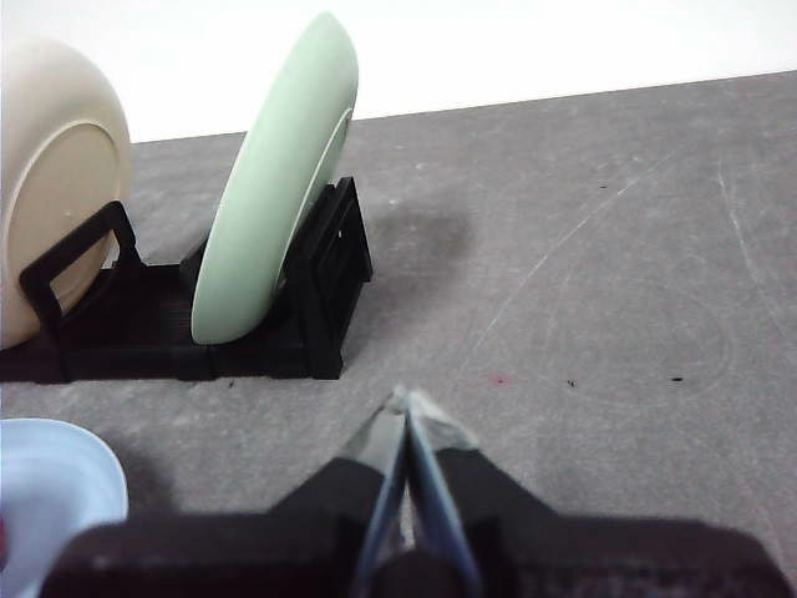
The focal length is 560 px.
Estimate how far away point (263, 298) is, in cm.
28.6
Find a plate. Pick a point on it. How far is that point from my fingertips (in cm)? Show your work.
Where the fingertips would meet: pixel (407, 405), depth ≈ 13.4 cm
Plate: pixel (289, 155), depth ≈ 24.3 cm
Forward = object depth - fingertip depth = 24.3 - 13.4 = 10.9 cm
Right of the fingertips ≈ -5.1 cm
Down from the fingertips ≈ -8.7 cm
Distance = √(forward² + right² + down²) = √(10.9² + (-5.1)² + (-8.7)²) = 14.8 cm
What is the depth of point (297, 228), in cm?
28.4
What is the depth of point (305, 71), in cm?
24.8
